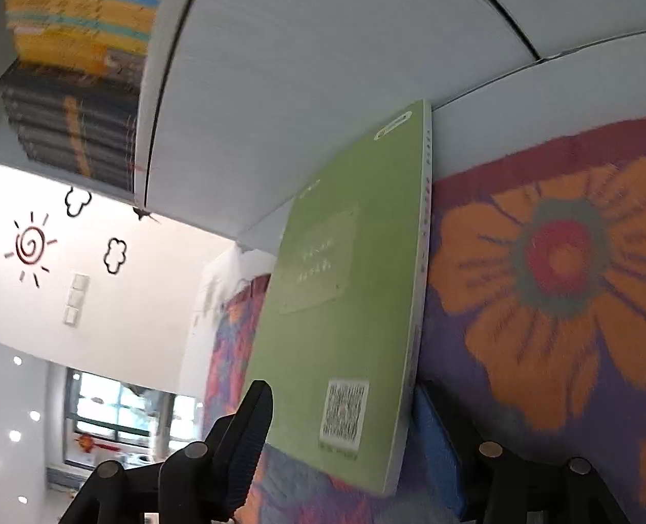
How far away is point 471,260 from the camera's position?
10.5 centimetres

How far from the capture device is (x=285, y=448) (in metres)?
0.144

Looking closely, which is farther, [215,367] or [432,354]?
[215,367]

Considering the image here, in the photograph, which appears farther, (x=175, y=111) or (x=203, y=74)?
(x=175, y=111)

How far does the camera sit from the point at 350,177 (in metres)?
0.204

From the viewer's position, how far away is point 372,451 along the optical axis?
0.100 meters

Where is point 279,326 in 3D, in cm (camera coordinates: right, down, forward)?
(-2.9, 4.2, 20.5)

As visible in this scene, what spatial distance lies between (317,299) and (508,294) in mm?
109

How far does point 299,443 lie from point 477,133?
6.96 inches

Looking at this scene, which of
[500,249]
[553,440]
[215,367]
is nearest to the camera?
[553,440]

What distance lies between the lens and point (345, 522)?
99 millimetres

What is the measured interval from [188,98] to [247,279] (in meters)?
0.210

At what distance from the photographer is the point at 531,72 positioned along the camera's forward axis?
112 millimetres

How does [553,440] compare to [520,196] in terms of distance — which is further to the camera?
[520,196]

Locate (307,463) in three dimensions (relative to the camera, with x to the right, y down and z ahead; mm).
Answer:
(-8, 94, 126)

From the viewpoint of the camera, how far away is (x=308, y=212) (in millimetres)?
242

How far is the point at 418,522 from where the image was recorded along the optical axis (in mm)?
75

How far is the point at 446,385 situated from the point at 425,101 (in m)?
0.161

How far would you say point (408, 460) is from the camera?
9.3 centimetres

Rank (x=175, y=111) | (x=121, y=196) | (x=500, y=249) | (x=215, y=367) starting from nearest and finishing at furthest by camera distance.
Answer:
(x=500, y=249) < (x=175, y=111) < (x=215, y=367) < (x=121, y=196)

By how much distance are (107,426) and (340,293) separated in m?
5.110

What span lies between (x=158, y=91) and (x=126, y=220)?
1444mm

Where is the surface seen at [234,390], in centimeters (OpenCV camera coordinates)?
(-8.0, 11.2, 25.5)
